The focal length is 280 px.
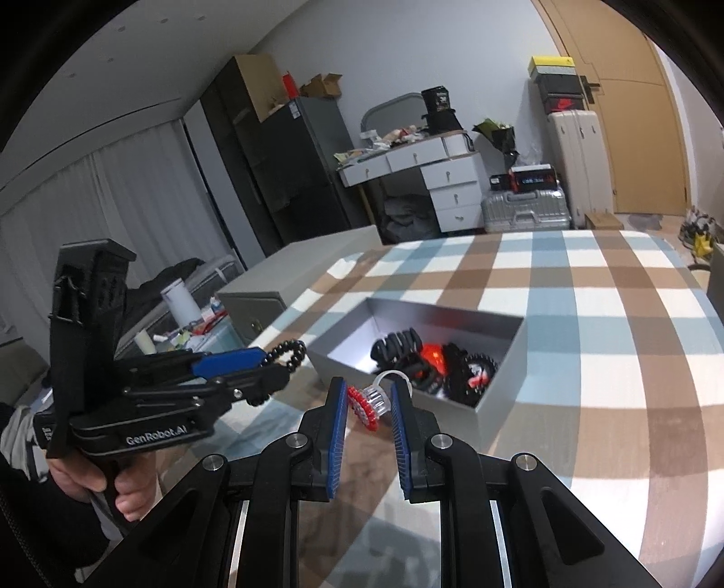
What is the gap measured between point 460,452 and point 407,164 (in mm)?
1797

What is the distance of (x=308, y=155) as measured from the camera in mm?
1833

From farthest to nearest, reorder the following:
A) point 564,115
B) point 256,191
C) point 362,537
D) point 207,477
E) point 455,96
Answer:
point 256,191
point 455,96
point 564,115
point 362,537
point 207,477

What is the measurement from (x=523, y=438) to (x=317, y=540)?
169mm

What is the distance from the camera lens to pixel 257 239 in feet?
9.181

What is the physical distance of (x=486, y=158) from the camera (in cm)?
162.7

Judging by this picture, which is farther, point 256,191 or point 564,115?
point 256,191

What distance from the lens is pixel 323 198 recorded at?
79.85 inches

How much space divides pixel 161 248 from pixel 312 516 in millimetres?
3350

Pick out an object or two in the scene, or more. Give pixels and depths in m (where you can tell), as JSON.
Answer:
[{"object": "grey box", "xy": [502, 385], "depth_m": 0.165}, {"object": "black coil hair tie", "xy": [288, 353]}]

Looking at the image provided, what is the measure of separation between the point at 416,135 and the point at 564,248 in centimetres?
154.8

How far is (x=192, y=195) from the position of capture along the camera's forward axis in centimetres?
264.0

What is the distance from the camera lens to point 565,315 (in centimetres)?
25.6

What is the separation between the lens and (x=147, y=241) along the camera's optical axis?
227.7cm

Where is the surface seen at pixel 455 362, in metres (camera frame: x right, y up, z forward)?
(0.076, -0.043, 0.236)

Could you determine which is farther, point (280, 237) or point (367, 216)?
point (280, 237)

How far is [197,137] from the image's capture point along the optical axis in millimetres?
2256

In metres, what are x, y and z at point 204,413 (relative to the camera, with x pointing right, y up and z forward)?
(-0.081, -0.048, 0.112)
